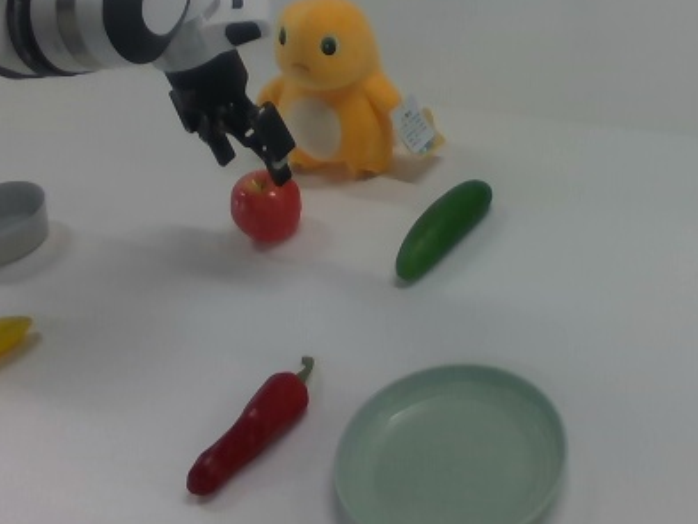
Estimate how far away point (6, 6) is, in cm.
92.4
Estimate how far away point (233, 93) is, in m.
1.076
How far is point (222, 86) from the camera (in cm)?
106.5
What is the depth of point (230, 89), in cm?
107.2
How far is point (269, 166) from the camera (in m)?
1.120
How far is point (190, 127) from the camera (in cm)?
117.3
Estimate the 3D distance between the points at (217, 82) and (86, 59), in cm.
16.1
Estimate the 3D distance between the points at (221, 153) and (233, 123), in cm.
9.6
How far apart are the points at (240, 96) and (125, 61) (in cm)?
17.7
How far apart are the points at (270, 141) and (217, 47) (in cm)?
11.2
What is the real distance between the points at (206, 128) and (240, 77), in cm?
8.7
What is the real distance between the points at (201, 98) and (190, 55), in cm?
5.4
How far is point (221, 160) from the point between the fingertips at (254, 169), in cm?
4.5
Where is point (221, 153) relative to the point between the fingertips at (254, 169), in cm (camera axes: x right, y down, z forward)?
-4.0, -1.7, 1.5
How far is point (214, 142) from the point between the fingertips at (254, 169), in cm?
5.4
